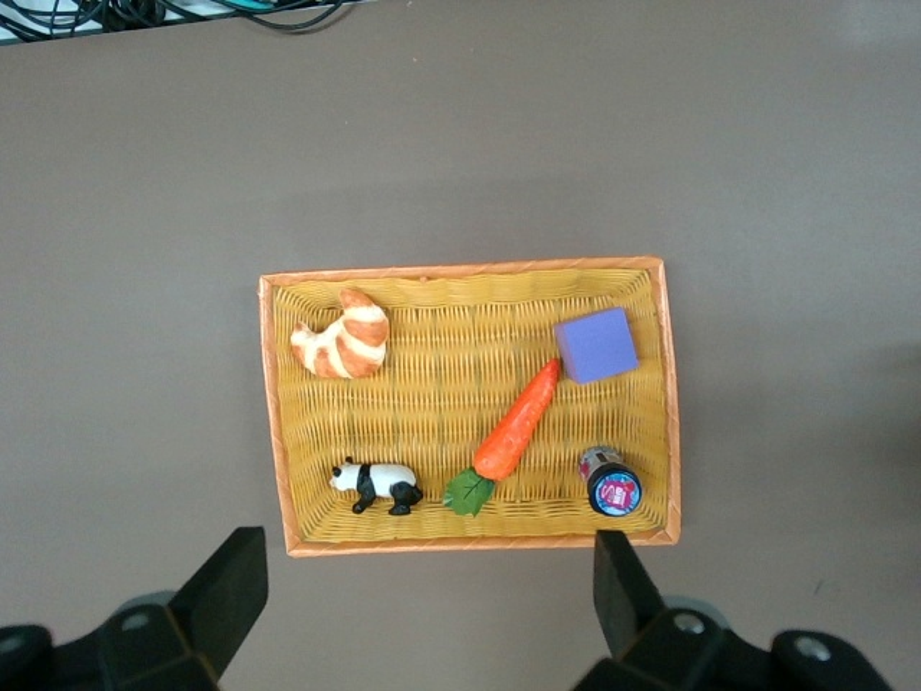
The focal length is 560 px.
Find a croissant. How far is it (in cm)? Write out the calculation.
Pixel: (347, 351)
Endpoints: (309, 369), (383, 312)
Size in the image = sqrt((383 - 309)^2 + (369 - 312)^2) = 93 px
Actual size: about 9.6 cm
Distance from the camera = focal length * actual size / size in the image = 560 * 9.6 / 93 = 57.8 cm
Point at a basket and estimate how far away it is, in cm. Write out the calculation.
Pixel: (471, 327)
Endpoints: (269, 416), (676, 398)
Size in the image = sqrt((676 - 269)^2 + (416 - 398)^2) = 407 px
Actual size: about 40.0 cm
Distance from the camera = focal length * actual size / size in the image = 560 * 40.0 / 407 = 55.0 cm
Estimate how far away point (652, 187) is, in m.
0.59
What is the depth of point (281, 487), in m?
0.56
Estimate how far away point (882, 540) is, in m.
0.60
